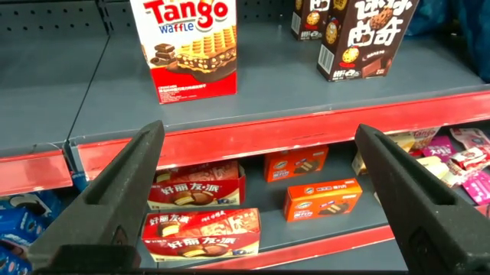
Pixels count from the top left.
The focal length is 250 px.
For a person standing where the camera is and facing the same way, which hand, left or right, is farther from the chocolate box near 366,23?
[a] right
[b] left
Answer:
b
Which half of the picture would contain the chocolate box near 366,23, left or right, after a flip that keeps the top and bottom edges where they are?
[a] left
[b] right
Answer:
a
